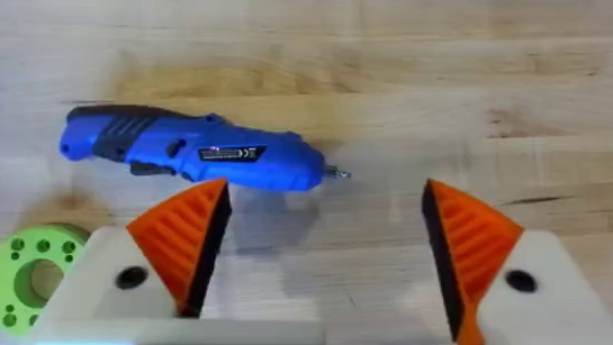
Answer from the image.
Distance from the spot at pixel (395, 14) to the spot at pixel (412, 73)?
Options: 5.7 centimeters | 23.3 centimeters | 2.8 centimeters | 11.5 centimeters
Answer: 5.7 centimeters
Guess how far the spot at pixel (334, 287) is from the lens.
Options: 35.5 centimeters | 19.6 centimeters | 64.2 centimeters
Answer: 35.5 centimeters
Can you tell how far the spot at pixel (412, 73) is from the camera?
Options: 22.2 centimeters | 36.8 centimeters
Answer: 36.8 centimeters
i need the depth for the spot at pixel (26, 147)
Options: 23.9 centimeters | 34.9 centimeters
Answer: 34.9 centimeters
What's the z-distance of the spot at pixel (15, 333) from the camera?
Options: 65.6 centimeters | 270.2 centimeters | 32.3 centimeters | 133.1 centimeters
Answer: 32.3 centimeters
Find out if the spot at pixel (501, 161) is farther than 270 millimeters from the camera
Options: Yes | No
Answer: Yes
